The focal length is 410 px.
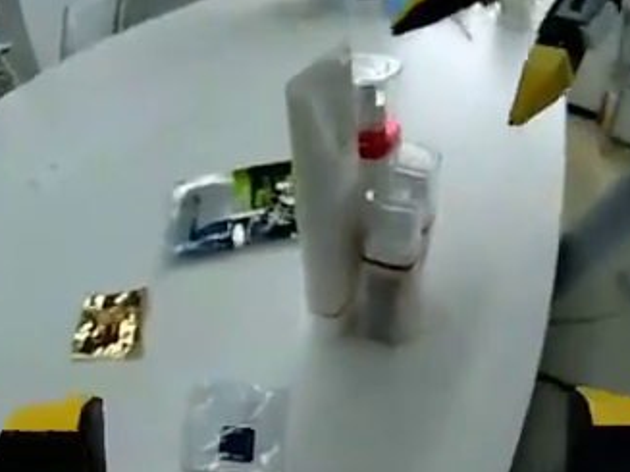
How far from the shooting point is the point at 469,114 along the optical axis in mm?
482

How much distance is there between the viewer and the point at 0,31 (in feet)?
6.201

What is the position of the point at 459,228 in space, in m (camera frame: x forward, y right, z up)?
(0.337, 0.125, 0.006)

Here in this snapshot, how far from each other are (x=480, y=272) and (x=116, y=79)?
72.2cm

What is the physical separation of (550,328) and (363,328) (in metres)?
0.150

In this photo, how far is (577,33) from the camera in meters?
0.157

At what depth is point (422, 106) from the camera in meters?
0.499

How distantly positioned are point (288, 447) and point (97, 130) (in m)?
0.521

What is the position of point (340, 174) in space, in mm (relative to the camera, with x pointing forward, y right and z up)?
(183, 11, 28)

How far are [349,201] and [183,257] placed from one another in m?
0.190

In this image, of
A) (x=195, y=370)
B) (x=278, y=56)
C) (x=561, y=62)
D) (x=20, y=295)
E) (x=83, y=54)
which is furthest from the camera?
(x=83, y=54)

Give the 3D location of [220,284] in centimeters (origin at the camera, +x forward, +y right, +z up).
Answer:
(31.1, -7.3, -3.8)

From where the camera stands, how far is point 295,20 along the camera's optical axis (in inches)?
33.74

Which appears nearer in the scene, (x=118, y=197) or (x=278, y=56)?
(x=118, y=197)

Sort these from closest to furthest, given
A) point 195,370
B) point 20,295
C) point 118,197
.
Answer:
point 195,370 → point 20,295 → point 118,197

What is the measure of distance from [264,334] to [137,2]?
3.318m

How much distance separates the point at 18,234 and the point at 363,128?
40.1 centimetres

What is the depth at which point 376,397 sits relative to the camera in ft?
0.776

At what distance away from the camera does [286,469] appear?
0.680ft

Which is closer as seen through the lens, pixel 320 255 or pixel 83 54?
pixel 320 255

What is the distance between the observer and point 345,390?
24.2 centimetres

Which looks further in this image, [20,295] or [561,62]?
[20,295]

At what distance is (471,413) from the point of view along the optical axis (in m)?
0.222
